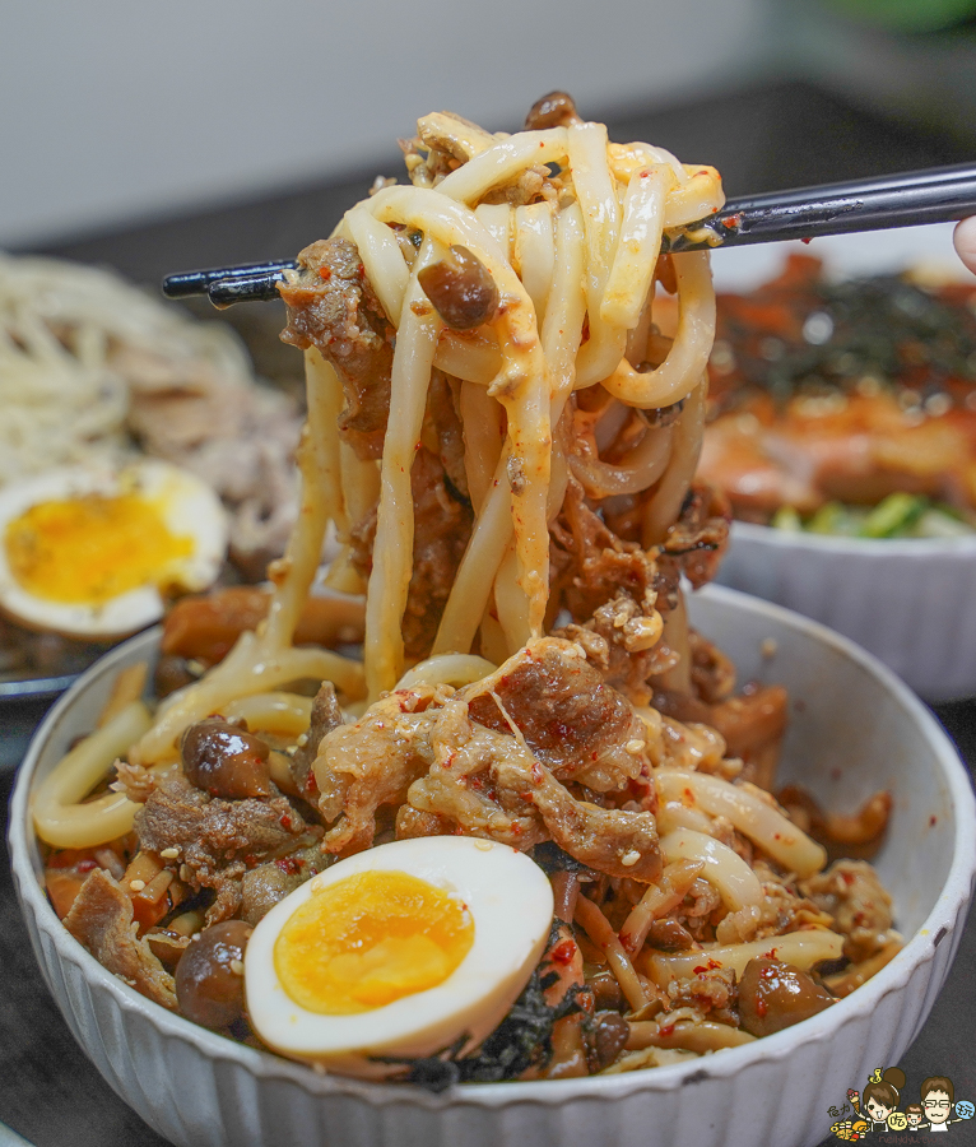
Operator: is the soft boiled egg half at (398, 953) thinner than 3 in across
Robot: yes
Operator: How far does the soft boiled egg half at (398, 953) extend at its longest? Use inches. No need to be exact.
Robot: 2 in
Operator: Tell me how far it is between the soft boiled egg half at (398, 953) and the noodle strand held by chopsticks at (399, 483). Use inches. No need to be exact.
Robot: 3 in
